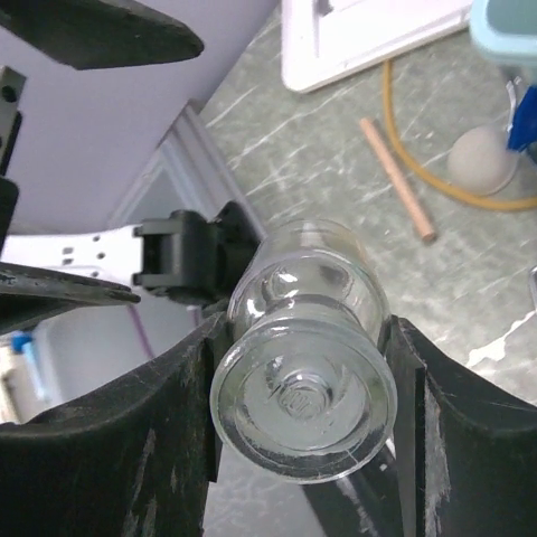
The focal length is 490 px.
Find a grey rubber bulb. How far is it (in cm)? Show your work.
Pixel: (480, 160)
Edges: (470, 130), (494, 194)
Size in the image = √((494 − 470)² + (194 − 130)²) = 68 px
Actual size ≈ 6.1 cm
Depth = focal length × actual size ÷ size in the image = 490 × 6.1 ÷ 68 = 44.0 cm
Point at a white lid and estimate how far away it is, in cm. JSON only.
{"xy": [365, 33], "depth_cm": 52.9}
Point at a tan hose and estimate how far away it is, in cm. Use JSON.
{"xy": [476, 199], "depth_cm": 43.1}
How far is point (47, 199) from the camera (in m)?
0.699
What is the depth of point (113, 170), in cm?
72.5
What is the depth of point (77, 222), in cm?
75.7
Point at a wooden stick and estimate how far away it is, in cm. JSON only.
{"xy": [396, 179], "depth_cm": 47.3}
